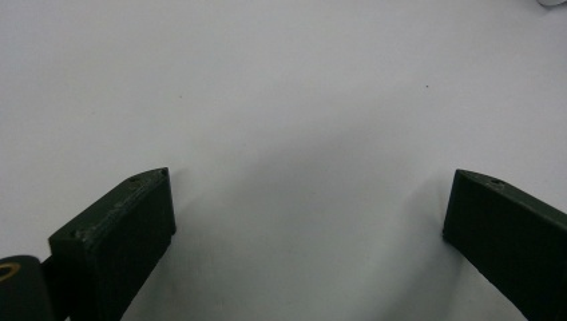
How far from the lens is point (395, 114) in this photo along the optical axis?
0.12 m

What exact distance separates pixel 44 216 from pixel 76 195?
0.039ft

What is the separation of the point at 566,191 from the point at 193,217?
5.40 inches

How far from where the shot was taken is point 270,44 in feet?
0.46

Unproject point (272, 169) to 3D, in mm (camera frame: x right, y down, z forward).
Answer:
(-4, 3, 111)

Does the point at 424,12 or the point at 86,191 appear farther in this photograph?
the point at 424,12

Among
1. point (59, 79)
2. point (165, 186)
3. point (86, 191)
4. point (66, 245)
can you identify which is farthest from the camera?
point (59, 79)

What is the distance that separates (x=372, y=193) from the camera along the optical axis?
0.11m

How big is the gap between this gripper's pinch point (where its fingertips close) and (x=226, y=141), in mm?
36

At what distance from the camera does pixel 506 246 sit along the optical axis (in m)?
0.07

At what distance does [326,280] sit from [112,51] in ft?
0.46

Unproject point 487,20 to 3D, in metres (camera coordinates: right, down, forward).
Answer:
(0.104, -0.072, 0.148)

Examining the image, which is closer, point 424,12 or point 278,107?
point 278,107

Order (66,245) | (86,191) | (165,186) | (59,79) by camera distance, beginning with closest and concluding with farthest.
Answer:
(66,245) → (165,186) → (86,191) → (59,79)

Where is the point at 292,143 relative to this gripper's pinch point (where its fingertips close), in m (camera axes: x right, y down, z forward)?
(-0.006, -0.014, 0.002)

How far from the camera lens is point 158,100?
12.6 cm

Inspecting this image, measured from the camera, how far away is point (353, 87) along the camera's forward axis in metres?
0.13

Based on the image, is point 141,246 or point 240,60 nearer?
point 141,246

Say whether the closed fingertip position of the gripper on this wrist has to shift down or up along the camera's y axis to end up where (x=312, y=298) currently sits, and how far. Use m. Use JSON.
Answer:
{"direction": "down", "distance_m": 0.036}

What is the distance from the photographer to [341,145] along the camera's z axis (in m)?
0.12

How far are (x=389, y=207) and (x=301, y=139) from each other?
42 millimetres

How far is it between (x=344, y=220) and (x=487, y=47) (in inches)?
4.50

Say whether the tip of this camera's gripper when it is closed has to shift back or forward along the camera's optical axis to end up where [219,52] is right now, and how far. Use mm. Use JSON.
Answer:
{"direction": "forward", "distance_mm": 25}

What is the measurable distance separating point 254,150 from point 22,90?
109 millimetres

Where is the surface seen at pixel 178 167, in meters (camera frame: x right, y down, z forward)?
(-0.040, 0.003, 0.112)

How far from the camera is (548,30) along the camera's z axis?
145mm

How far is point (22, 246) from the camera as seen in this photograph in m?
0.10
